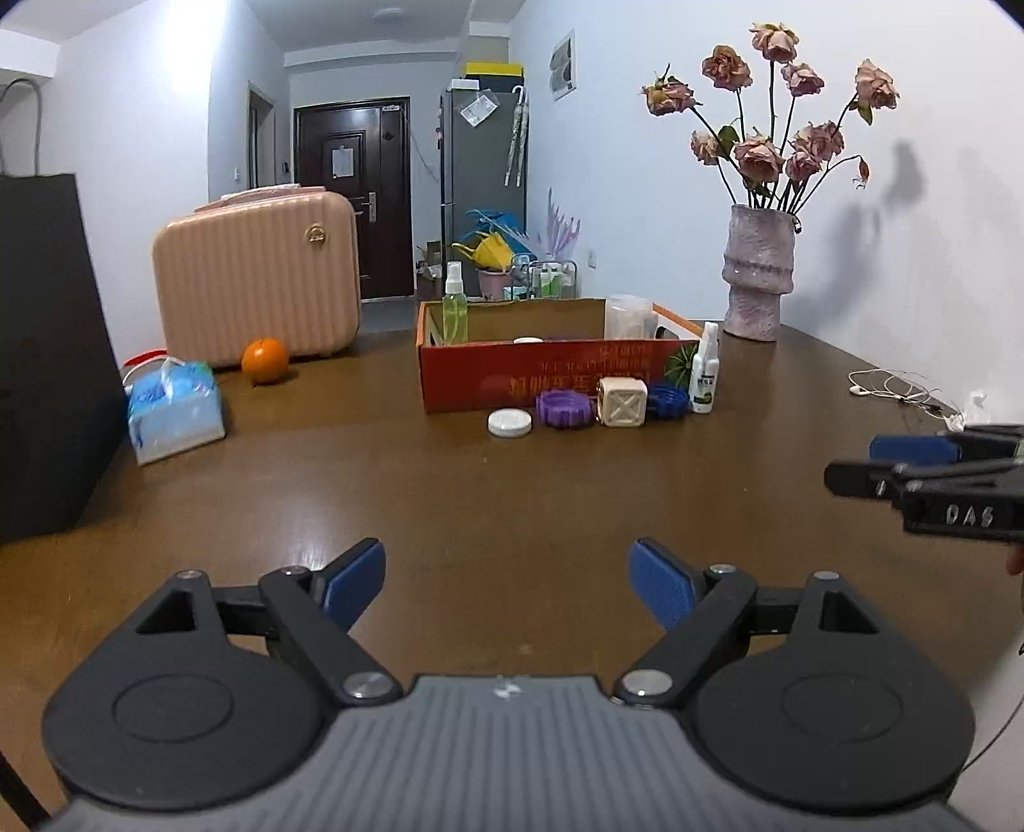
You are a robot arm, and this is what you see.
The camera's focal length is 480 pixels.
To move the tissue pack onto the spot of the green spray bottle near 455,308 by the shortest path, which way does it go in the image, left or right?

Right.

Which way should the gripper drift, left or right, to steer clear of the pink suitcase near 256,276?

Right.

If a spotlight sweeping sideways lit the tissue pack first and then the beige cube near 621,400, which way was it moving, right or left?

Right.

